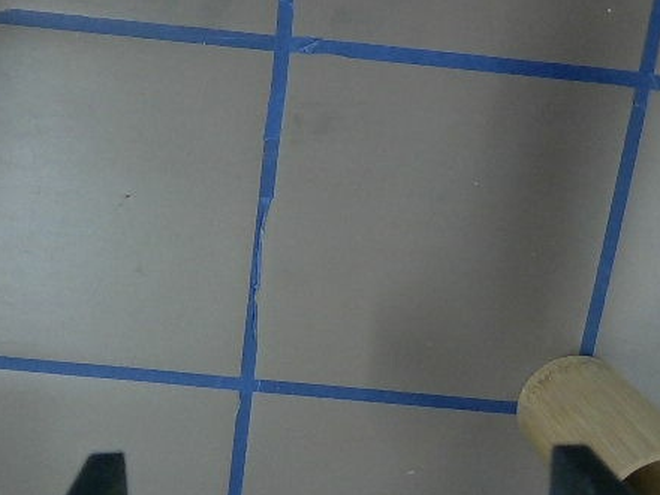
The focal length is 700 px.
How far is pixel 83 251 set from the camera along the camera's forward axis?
469 mm

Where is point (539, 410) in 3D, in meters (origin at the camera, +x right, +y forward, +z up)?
(0.141, 0.489, -0.110)

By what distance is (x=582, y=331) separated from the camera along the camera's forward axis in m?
0.512

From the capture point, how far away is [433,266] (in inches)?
19.32

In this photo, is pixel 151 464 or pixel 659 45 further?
pixel 151 464

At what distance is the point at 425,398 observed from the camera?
20.39 inches

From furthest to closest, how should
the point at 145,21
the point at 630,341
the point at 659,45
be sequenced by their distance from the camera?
the point at 630,341 → the point at 659,45 → the point at 145,21

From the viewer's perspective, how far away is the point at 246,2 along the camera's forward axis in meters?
0.433

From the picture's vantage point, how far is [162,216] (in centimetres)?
46.7

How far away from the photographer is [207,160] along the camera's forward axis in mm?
459

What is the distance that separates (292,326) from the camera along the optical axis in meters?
0.496

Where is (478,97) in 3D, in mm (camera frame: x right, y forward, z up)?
(97, 460, 98)

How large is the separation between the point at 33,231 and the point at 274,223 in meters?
0.165

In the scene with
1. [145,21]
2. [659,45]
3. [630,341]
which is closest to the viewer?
[145,21]

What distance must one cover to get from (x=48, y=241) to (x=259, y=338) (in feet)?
0.528

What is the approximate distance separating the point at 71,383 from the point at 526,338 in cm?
32.7

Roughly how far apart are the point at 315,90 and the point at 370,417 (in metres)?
0.240

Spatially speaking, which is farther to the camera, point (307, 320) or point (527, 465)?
point (527, 465)

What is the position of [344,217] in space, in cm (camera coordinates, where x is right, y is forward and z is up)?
(1.0, 47.6, 2.1)

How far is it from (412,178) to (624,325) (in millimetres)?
188

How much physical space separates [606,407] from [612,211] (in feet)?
0.435

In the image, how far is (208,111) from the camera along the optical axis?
1.475 feet

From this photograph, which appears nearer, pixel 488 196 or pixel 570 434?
pixel 570 434
